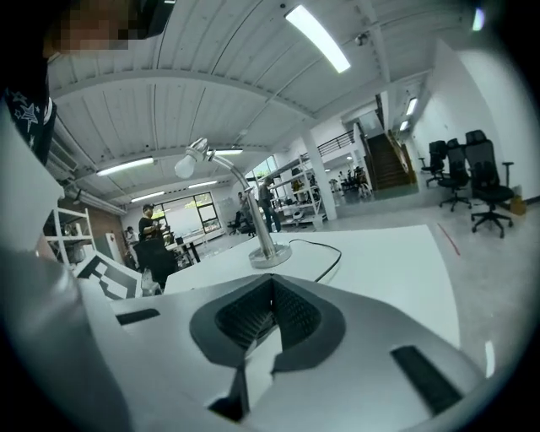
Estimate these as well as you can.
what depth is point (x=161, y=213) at 431.1 cm
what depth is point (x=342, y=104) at 215.4 cm
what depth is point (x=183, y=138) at 227.9 cm
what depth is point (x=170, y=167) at 317.3 cm
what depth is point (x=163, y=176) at 349.8 cm
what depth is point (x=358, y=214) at 287.6 cm
